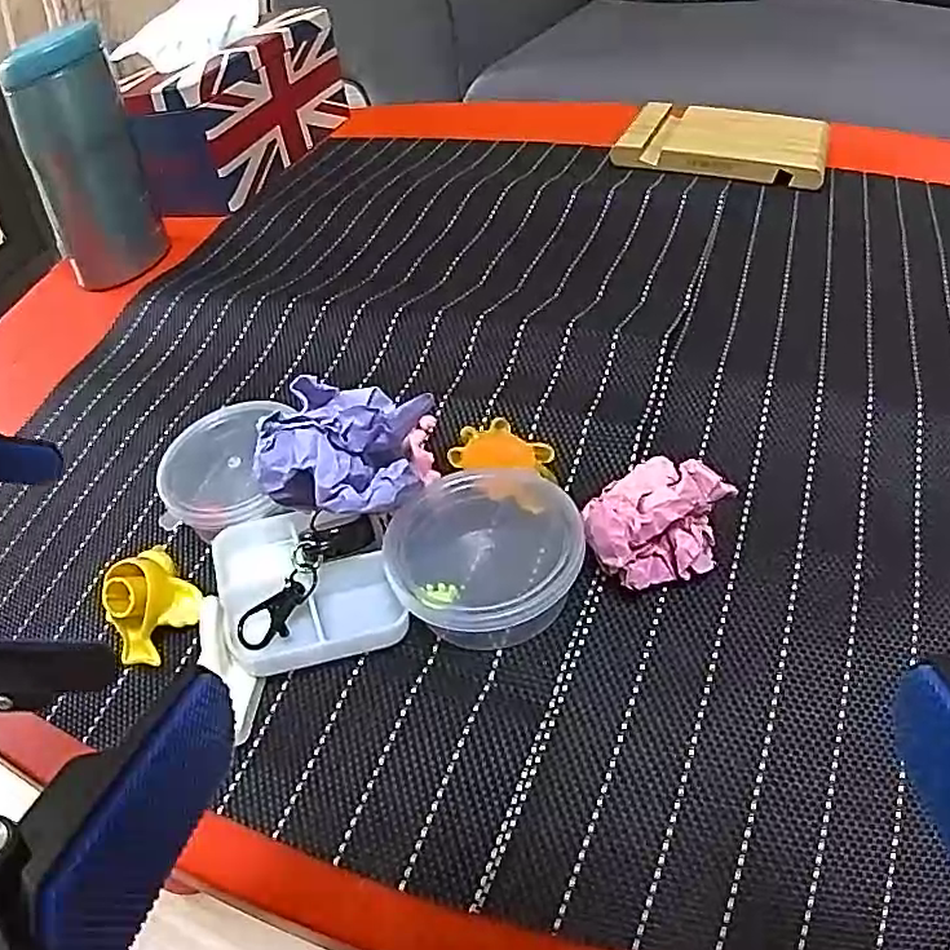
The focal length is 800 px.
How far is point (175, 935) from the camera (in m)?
0.565
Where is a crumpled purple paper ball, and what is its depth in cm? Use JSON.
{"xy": [341, 458], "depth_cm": 23.1}
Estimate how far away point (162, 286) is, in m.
0.403
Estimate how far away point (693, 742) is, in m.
0.206
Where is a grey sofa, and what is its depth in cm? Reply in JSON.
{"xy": [820, 38], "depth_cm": 75.9}
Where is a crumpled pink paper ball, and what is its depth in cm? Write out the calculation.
Location: (661, 522)
Edge pixels: (587, 535), (713, 511)
Size in the image = √((713 - 587)² + (535 - 511)²) = 128 px
Actual size ≈ 3.9 cm
Depth = focal length · actual size / size in the image = 800 · 3.9 / 128 = 24.4 cm
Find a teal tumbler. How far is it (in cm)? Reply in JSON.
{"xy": [85, 160], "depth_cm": 37.4}
